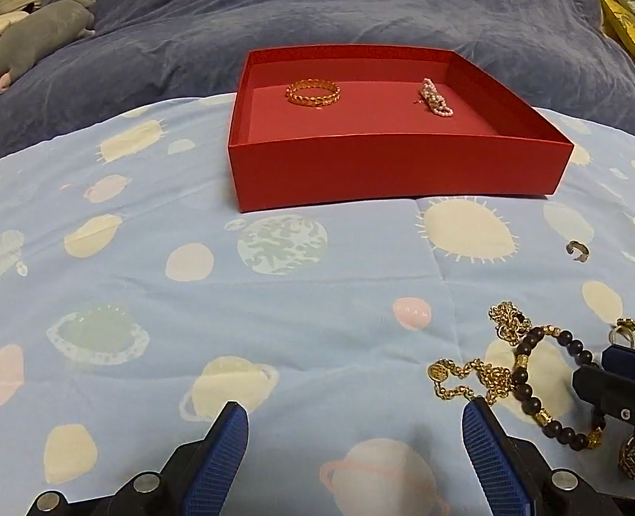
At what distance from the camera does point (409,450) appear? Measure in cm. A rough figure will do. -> Around 13cm.
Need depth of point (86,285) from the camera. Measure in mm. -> It's about 196mm away.
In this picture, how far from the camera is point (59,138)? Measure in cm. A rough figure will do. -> 36cm.
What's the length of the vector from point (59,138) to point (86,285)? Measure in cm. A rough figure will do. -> roughly 29cm
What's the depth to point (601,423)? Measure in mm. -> Around 131mm.
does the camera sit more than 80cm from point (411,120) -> no
